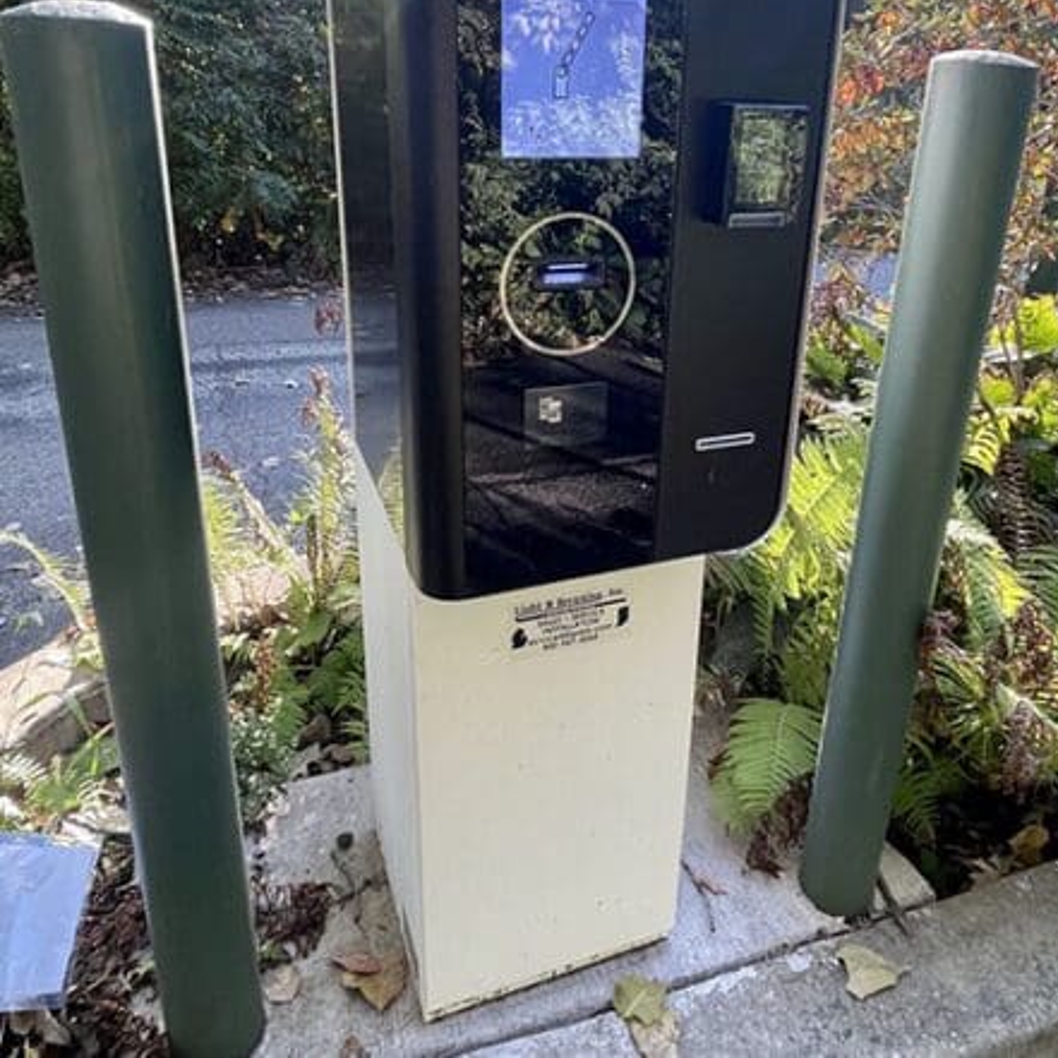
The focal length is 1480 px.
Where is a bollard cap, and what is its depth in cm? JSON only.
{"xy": [982, 61], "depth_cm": 156.5}
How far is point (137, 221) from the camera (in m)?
1.343
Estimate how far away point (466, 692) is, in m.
1.594
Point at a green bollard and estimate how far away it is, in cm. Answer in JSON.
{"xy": [917, 454], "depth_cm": 170.9}
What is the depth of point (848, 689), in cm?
182.5
